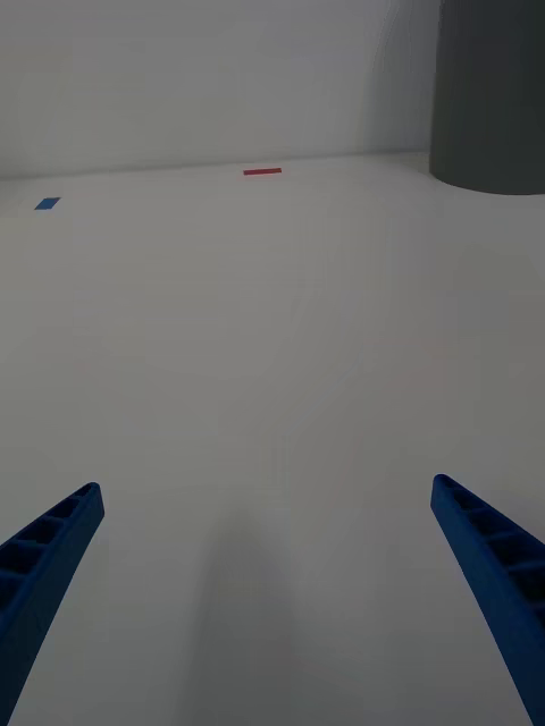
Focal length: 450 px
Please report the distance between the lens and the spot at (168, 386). 10.0 inches
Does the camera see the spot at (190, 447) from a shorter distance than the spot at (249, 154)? yes
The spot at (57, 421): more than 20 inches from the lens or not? no
